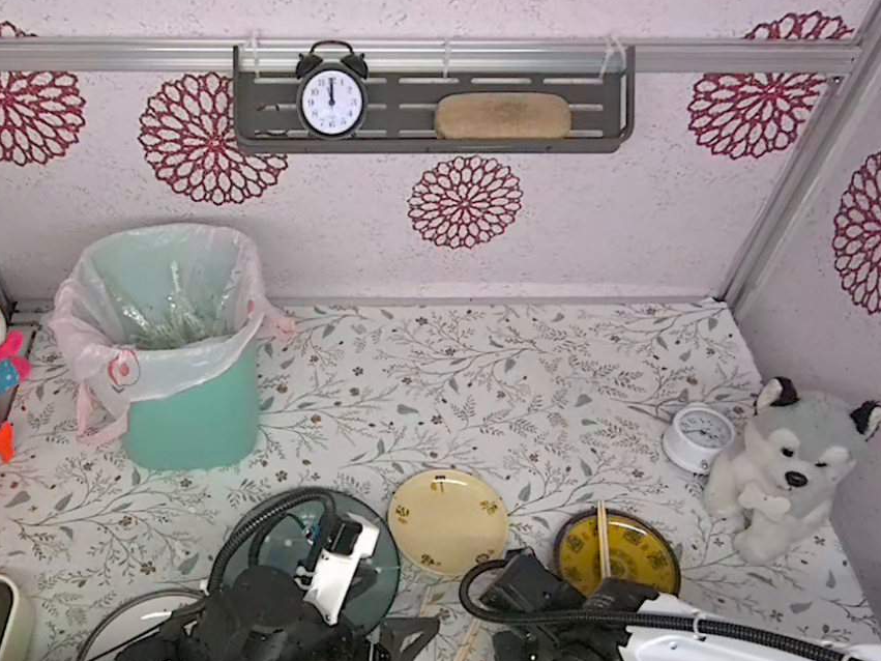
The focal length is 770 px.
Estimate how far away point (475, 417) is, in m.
1.11
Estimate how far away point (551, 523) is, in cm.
98.8
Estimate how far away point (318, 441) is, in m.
1.07
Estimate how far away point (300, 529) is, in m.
0.66
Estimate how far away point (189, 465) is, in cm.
104.5
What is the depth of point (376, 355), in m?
1.18
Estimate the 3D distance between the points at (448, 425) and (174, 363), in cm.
43.3
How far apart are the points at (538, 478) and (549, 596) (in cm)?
36.2
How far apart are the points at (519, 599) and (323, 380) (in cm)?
52.3
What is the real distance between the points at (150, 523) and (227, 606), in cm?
44.3
